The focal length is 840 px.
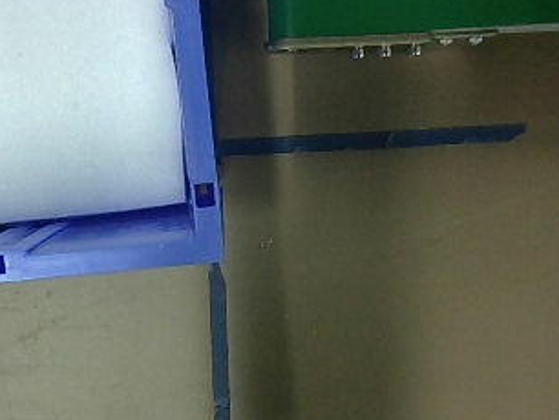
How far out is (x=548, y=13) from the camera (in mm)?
447

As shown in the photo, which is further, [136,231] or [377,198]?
[377,198]

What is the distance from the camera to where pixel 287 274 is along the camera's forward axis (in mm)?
518

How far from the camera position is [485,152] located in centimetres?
52.3

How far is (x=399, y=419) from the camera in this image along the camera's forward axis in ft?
1.747

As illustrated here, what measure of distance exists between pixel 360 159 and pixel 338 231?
0.044 m

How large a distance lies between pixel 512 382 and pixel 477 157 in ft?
0.462

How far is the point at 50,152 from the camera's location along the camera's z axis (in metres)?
0.464

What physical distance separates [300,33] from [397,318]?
190mm

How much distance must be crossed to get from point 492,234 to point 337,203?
0.095 m

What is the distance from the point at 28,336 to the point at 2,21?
18.9cm

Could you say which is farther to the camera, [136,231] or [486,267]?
[486,267]

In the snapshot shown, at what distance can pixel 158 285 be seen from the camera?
0.510 meters

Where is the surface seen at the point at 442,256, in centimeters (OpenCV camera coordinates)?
(9.8, 2.9, 52.6)

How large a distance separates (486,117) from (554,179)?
5.6cm

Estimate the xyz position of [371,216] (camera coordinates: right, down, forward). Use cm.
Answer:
(5.5, 0.4, 51.9)

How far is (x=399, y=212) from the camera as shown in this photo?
521 millimetres

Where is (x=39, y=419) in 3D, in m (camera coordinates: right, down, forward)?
(-0.150, 0.131, 0.510)

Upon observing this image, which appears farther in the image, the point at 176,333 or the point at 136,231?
the point at 176,333

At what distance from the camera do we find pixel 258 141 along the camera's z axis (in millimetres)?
509

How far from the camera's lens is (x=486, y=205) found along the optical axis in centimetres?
52.6
